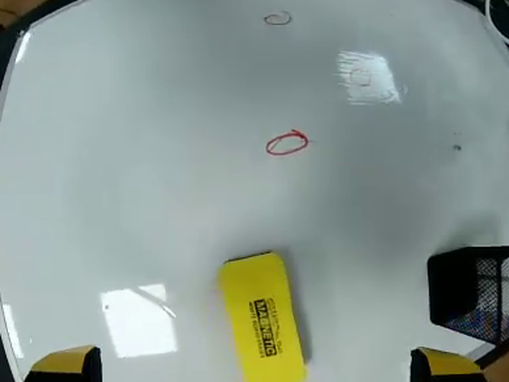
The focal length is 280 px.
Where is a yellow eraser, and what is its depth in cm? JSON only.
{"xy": [253, 282], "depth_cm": 19.9}
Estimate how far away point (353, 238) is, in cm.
23.3
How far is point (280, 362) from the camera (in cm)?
19.5
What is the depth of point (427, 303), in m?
0.233
